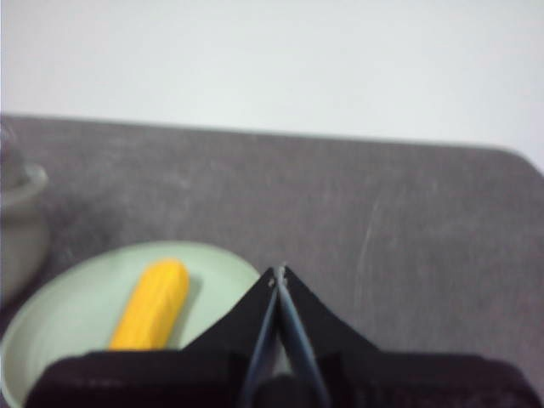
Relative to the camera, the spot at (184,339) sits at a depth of 31.5 cm.
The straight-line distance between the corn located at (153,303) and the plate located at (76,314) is 8.6 cm.
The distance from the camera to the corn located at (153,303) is 30.0 cm.
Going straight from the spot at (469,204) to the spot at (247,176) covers 32.6 cm.
